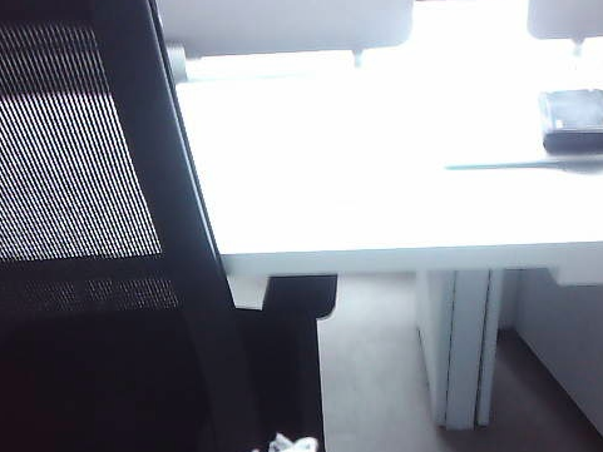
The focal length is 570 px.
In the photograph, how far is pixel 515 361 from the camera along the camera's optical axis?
141.4cm

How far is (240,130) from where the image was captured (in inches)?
31.07

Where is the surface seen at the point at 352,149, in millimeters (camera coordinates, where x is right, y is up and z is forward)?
(62, 93, 690)

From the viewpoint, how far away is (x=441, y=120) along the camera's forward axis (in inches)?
29.98

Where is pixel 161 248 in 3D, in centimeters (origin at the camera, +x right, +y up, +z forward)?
(-10.6, -1.7, 43.4)

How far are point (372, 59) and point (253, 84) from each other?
24.4 centimetres

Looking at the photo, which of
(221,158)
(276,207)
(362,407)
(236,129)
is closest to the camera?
(276,207)

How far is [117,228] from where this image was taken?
16.74 inches

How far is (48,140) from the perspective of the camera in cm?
38.1

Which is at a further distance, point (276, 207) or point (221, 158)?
point (221, 158)

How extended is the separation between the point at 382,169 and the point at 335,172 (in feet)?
0.173

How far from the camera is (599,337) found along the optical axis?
3.728 feet

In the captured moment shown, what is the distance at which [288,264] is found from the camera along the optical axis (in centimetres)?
49.1

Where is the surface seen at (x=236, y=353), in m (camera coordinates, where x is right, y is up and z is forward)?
(-0.057, -0.112, 0.500)

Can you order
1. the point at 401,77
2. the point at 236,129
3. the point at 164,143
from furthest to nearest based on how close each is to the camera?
the point at 401,77
the point at 236,129
the point at 164,143

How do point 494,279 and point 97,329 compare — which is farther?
point 494,279

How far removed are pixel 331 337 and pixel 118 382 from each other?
3.566 ft

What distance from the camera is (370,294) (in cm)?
172.8

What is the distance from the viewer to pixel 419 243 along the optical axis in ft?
1.568

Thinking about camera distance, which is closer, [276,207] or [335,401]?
[276,207]

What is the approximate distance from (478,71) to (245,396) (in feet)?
2.325

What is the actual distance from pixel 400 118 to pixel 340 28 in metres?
0.355

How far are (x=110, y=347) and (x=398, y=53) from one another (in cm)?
85.5
